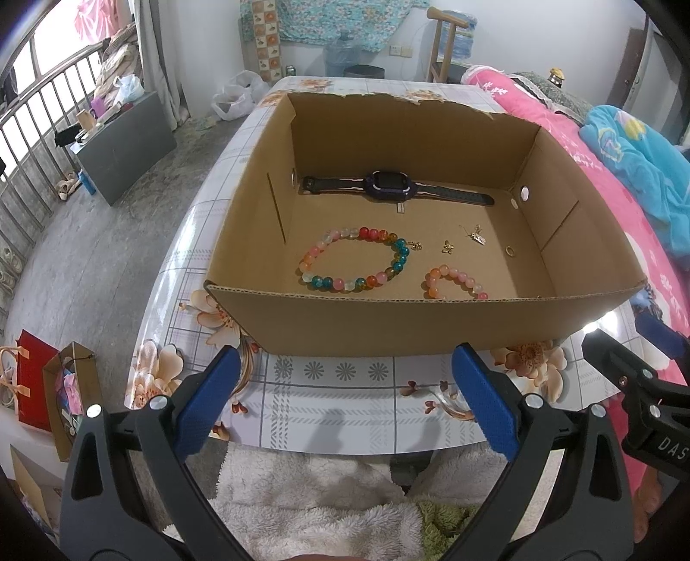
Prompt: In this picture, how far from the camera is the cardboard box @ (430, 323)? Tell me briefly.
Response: Relative to the camera, the cardboard box @ (430, 323) sits at a depth of 5.1 in.

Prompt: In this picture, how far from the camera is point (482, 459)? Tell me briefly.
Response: Relative to the camera, point (482, 459) sits at a depth of 8.3 in.

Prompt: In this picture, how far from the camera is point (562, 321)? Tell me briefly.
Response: Relative to the camera, point (562, 321) sits at a depth of 5.6 in.

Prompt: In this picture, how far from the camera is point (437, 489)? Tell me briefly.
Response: Relative to the camera, point (437, 489) sits at a depth of 8.5 in.

